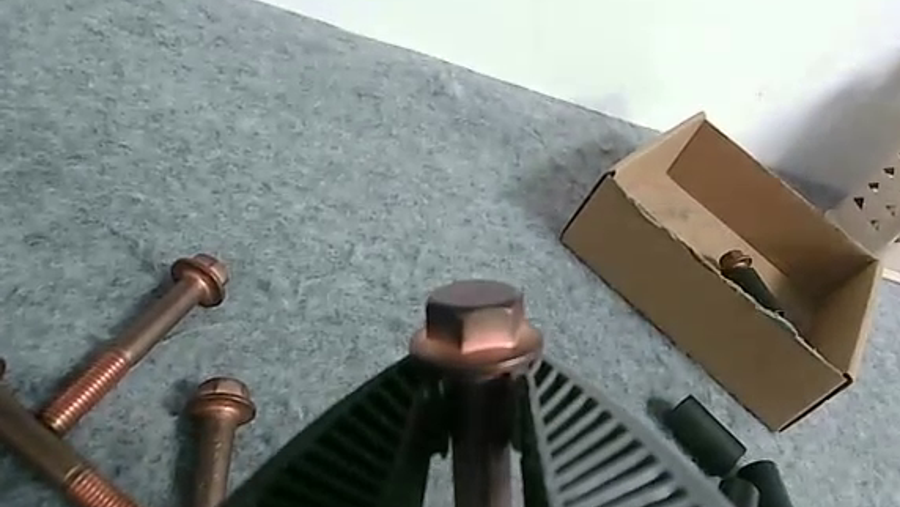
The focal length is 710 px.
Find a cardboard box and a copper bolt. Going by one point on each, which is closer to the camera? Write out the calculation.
Cardboard box: pixel (686, 199), depth: about 48.8 cm
Copper bolt: pixel (200, 276), depth: about 24.6 cm
Depths: 24.6 < 48.8
Answer: copper bolt
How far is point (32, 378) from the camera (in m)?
0.210
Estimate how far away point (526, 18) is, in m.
0.454
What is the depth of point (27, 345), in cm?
21.6
